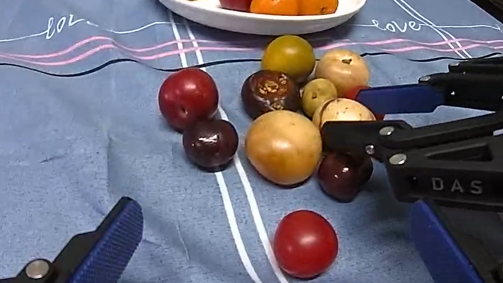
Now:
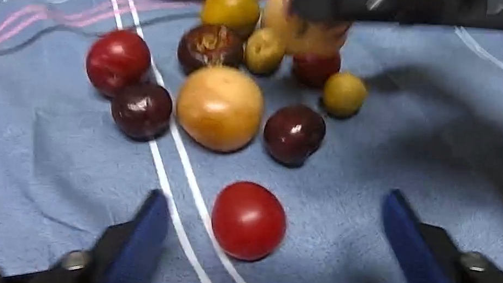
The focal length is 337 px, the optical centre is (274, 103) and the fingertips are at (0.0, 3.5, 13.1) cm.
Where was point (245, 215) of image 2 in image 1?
[303, 240]
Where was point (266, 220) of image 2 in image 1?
[321, 245]
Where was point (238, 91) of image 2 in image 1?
[302, 133]
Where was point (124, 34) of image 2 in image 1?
[194, 73]
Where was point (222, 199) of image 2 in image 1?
[283, 225]
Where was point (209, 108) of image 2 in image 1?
[275, 146]
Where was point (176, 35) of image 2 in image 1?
[238, 77]
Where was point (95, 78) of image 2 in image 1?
[168, 110]
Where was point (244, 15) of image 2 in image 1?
[301, 64]
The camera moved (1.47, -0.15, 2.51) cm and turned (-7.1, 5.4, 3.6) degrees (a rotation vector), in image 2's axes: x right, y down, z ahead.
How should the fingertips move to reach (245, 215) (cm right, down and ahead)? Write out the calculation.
In image 1: (303, 240)
Lens distortion: too large to triangulate
Depth by eye ~ 12.3 cm
Right of the camera ~ -1.1 cm
Down from the camera ~ 4.3 cm
From the fingertips = (right, down, depth) - fingertips = (-1.1, 4.3, 12.3) - (0.0, 3.5, 13.1) = (-1.1, 0.8, -0.8) cm
Between the fingers? yes
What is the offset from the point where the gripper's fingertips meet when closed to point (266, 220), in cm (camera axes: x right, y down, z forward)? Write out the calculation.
In image 1: (321, 245)
Lens distortion: too large to triangulate
Depth by eye ~ 12.3 cm
Right of the camera ~ -0.3 cm
Down from the camera ~ 4.5 cm
From the fingertips = (right, down, depth) - fingertips = (-0.3, 4.5, 12.3) - (0.0, 3.5, 13.1) = (-0.3, 1.0, -0.8) cm
Between the fingers? yes
